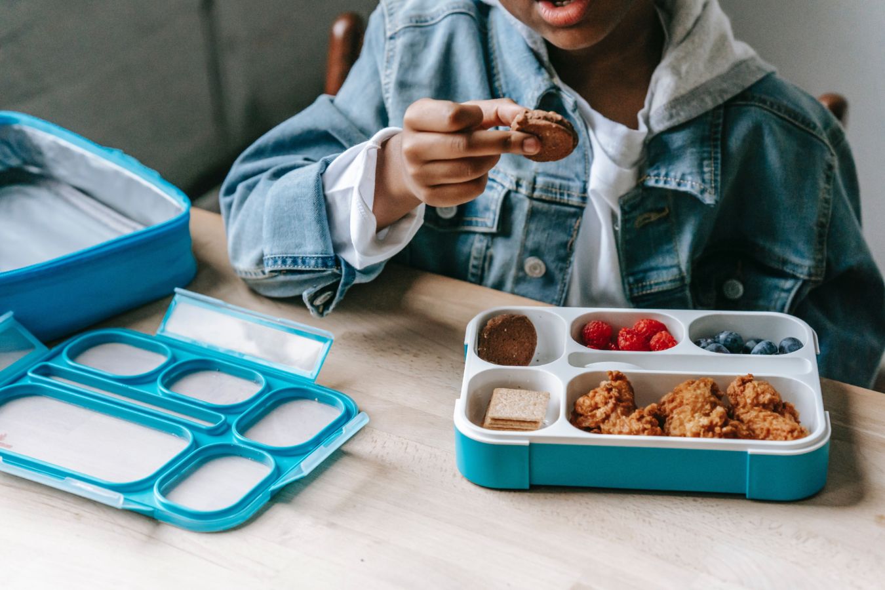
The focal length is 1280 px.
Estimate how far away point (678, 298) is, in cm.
115.2
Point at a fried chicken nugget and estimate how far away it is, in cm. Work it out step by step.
Pixel: (614, 410)
Endpoints: (575, 400), (659, 425)
Size in the image = sqrt((659 - 575)**2 + (425 - 400)**2) = 88 px
Real size ~ 6.1 cm
Depth = focal length * real size / size in the image = 1280 * 6.1 / 88 = 88.7 cm
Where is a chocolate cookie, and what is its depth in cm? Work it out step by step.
Pixel: (547, 134)
Endpoints: (518, 114), (571, 149)
Size in the image = sqrt((571 - 518)**2 + (149 - 114)**2) = 64 px
Real size ~ 4.6 cm
Depth = focal length * real size / size in the image = 1280 * 4.6 / 64 = 92.0 cm
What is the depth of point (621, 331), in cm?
99.0
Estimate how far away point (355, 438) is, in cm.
93.8
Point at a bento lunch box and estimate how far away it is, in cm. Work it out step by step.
Pixel: (650, 384)
Endpoints: (457, 405), (828, 415)
Size in the image = sqrt((828 - 457)**2 + (415 - 405)**2) = 371 px
Real size ~ 25.6 cm
Depth = focal length * real size / size in the image = 1280 * 25.6 / 371 = 88.3 cm
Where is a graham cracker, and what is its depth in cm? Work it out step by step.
Pixel: (516, 409)
Endpoints: (486, 414), (547, 403)
Size in the image = sqrt((547 - 486)**2 + (414 - 403)**2) = 62 px
Real size ~ 4.3 cm
Depth = focal length * real size / size in the image = 1280 * 4.3 / 62 = 88.8 cm
